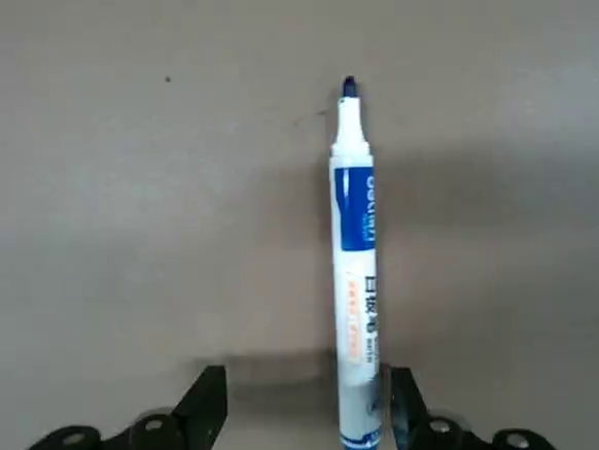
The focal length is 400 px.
Q1. How far off is the marker located at (355, 267) from the hand's fingertips? [cm]
A1. 5.3 centimeters

